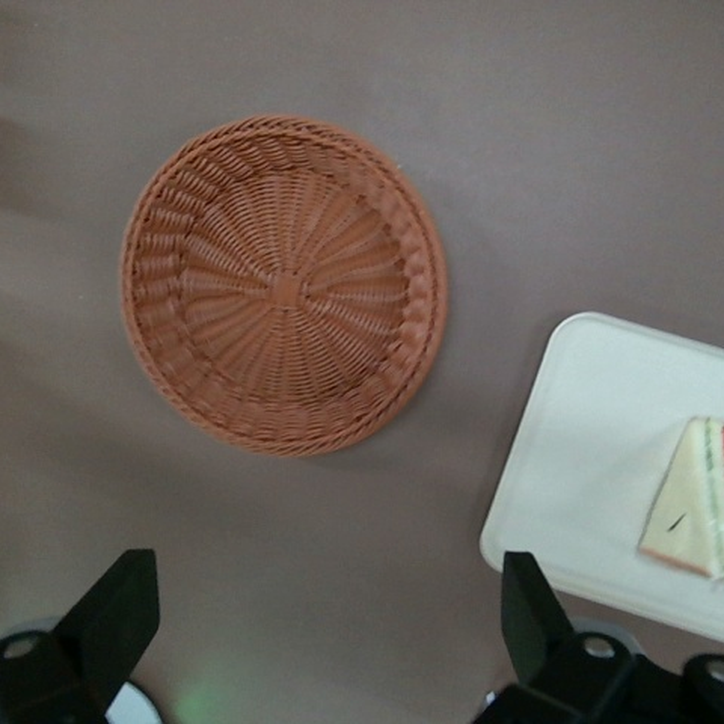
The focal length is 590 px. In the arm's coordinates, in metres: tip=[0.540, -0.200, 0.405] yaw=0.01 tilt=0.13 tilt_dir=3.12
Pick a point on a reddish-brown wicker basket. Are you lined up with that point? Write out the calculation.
Reddish-brown wicker basket: pixel (284, 284)
Going straight down, the gripper lands at: (416, 366)
Error right in the image ≈ -0.125 m
Error up in the image ≈ 0.070 m
Image right, in the arm's axes = (cos(yaw), sin(yaw)) = (cos(0.01), sin(0.01)) = (1.000, 0.010)
Image up, in the arm's axes = (-sin(yaw), cos(yaw)) = (-0.010, 1.000)
Move = error right · image right + error up · image up = -0.125 · (1.000, 0.010) + 0.070 · (-0.010, 1.000) = (-0.126, 0.069) m
Goal = tip + move = (0.540, -0.200) + (-0.126, 0.069) = (0.414, -0.131) m
Distance to move = √((-0.126)² + 0.069²) = 0.144 m
Lined up (within 0.02 m)? 0.144 ≥ 0.02, so no
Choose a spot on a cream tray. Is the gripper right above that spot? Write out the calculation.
Cream tray: pixel (601, 438)
Going straight down, the gripper lands at: (416, 366)
Error right in the image ≈ 0.170 m
Error up in the image ≈ -0.075 m
Image right, in the arm's axes = (cos(yaw), sin(yaw)) = (cos(0.01), sin(0.01)) = (1.000, 0.010)
Image up, in the arm's axes = (-sin(yaw), cos(yaw)) = (-0.010, 1.000)
Move = error right · image right + error up · image up = 0.170 · (1.000, 0.010) + (-0.075) · (-0.010, 1.000) = (0.171, -0.073) m
Goal = tip + move = (0.540, -0.200) + (0.171, -0.073) = (0.711, -0.273) m
Distance to move = √(0.171² + (-0.073)²) = 0.186 m
Lined up (within 0.02 m)? 0.186 ≥ 0.02, so no
